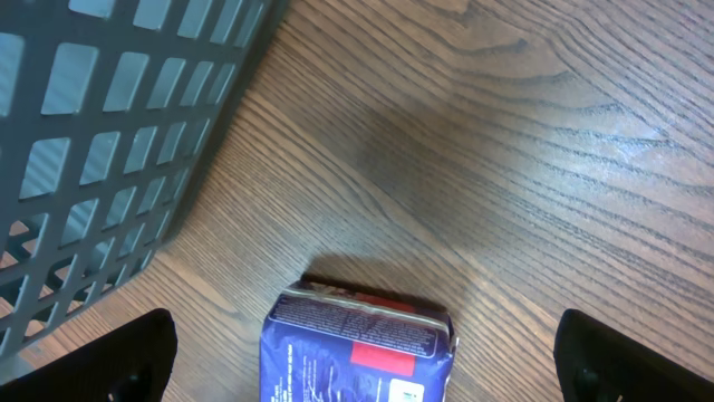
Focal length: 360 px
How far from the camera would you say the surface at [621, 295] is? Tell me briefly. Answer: It's 21.8 cm away.
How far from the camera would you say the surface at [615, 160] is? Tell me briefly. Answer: It's 20.4 cm away.
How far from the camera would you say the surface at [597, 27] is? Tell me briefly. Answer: It's 19.2 cm away.
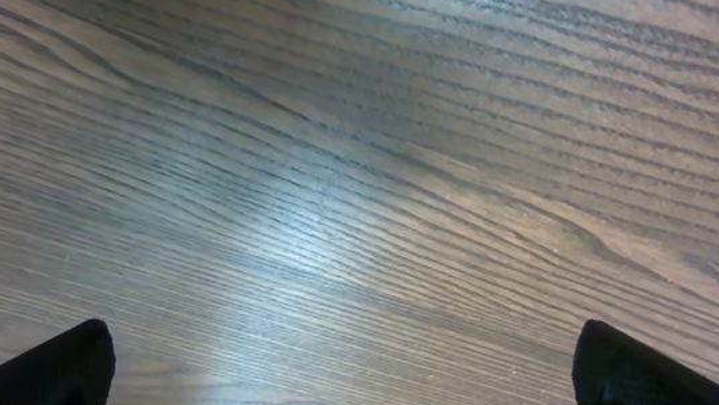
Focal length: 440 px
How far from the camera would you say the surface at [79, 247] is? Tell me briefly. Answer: It's 18.1 cm away.
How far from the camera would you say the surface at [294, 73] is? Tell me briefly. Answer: It's 14.3 cm away.
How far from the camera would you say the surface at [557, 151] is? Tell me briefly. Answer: It's 16.4 cm away.
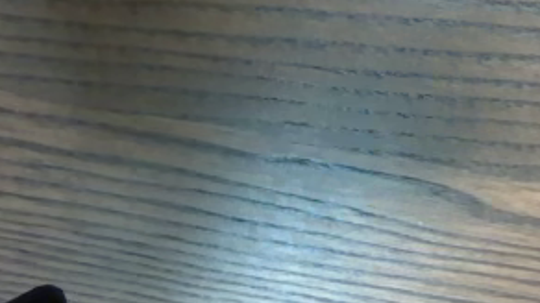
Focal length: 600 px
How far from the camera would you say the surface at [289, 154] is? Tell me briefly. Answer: It's 17.2 cm away.
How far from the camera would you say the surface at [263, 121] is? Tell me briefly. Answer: It's 16.7 cm away.
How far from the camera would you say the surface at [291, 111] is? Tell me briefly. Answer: It's 16.5 cm away.
